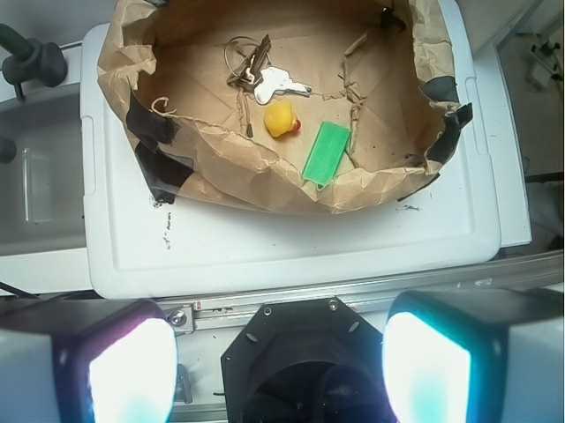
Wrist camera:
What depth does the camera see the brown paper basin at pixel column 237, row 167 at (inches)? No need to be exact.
7 in.
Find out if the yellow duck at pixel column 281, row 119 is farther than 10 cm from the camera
Yep.
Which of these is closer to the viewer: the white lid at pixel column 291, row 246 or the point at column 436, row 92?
The point at column 436, row 92.
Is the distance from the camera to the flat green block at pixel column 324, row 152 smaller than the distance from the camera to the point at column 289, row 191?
Nope.
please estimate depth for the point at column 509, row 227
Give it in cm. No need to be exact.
28 cm.
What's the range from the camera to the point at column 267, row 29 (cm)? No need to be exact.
29 cm.
